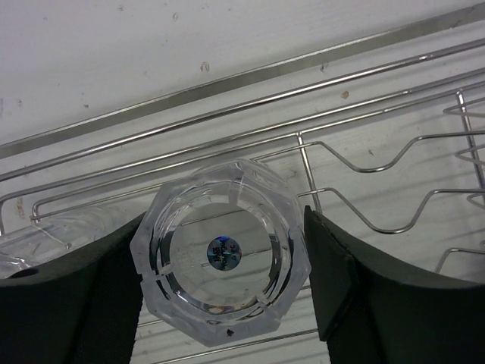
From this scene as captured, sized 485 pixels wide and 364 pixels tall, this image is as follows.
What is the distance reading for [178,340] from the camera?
22.4cm

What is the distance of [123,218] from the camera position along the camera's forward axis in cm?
22.6

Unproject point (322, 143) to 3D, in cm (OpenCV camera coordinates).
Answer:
(5.6, -3.0, 21.8)

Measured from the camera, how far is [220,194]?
0.121m

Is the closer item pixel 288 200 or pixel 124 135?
pixel 288 200

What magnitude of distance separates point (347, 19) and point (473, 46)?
3.63 inches

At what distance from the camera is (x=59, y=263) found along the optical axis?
8.4 cm

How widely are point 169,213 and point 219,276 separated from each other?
33 mm

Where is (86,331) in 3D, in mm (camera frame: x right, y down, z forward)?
(-45, 41, 81)

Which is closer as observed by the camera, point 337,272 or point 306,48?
point 337,272

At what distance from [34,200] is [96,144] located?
6.7 cm

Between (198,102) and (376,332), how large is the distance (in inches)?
7.59

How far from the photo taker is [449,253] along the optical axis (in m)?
0.212

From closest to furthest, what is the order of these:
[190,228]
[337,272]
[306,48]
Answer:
[337,272], [190,228], [306,48]

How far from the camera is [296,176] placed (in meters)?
0.219

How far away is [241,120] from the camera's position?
222mm

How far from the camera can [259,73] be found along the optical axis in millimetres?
221

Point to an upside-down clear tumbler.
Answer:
[219,255]
